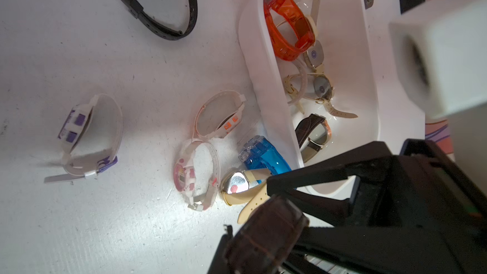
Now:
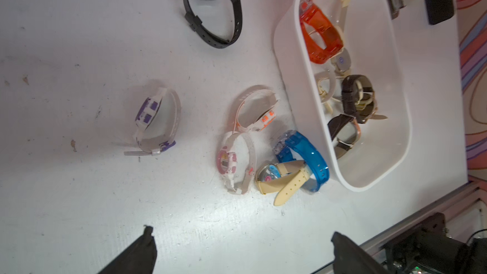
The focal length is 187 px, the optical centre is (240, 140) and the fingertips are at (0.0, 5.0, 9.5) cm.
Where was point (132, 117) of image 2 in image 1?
[56, 132]
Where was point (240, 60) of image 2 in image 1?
[198, 55]
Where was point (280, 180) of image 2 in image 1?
[246, 193]
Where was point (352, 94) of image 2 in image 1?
[324, 91]
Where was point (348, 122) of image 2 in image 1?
[319, 124]
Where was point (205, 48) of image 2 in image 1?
[152, 40]
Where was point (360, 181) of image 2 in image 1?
[327, 188]
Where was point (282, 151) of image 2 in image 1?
[249, 158]
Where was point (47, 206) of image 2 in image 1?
out of view
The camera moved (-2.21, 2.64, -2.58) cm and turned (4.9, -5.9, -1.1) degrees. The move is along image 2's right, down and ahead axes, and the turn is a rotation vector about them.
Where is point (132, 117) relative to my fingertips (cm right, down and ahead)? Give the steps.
Same point in image 1: (56, 132)
Lens distortion: small
Without the rotation = (56, 132) rotated by (-4.9, 5.9, 1.1) degrees = (91, 145)
Disparity in x = 91 - 132 = -41 px
Pixels from centre = 91 - 240 = -149 px
Depth = (focal length * move right - pixels from centre * move ahead) / disparity = (187 * (-2.21) - (-149) * (-2.58)) / (-41) = (-413.27 - 384.42) / (-41) = -797.69 / (-41) = 19.5 cm
Right of the camera ~ -11.3 cm
Down from the camera ~ -2.2 cm
From the fingertips = (right, down, depth) - fingertips = (-11.3, -2.2, 19.5) - (0.0, 5.0, 9.5) = (-11.3, -7.2, 10.0) cm
Between the fingers? no
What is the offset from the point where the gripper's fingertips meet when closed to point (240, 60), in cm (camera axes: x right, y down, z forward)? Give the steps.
Same point in image 1: (198, 55)
Lens distortion: small
Without the rotation = (198, 55) rotated by (-4.9, 5.9, 1.1) degrees = (220, 74)
Disparity in x = 220 - 240 = -20 px
Pixels from centre = 220 - 240 = -20 px
Depth = (focal length * move right - pixels from centre * move ahead) / disparity = (187 * (-2.21) - (-20) * (-2.58)) / (-20) = (-413.27 - 51.6) / (-20) = -464.87 / (-20) = 23.2 cm
Right of the camera ~ -0.1 cm
Down from the camera ~ -9.3 cm
From the fingertips = (right, down, depth) - fingertips = (-0.1, -9.3, 23.2) - (0.0, 5.0, 9.5) = (-0.1, -14.3, 13.7) cm
Between the fingers? no
